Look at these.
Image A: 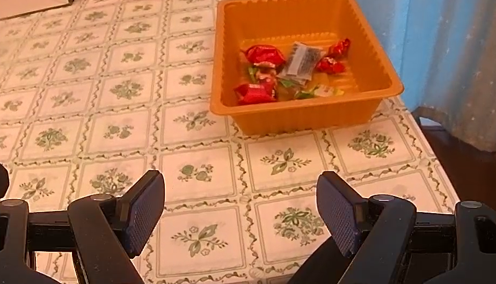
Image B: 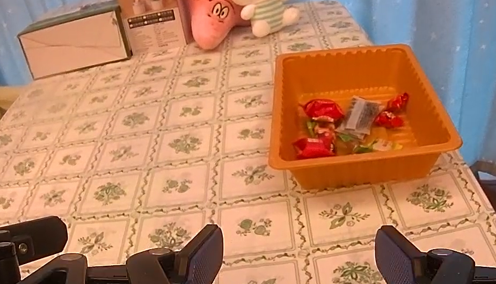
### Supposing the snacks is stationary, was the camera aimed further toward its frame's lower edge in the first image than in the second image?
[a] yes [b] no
a

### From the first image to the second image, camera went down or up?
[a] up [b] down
a

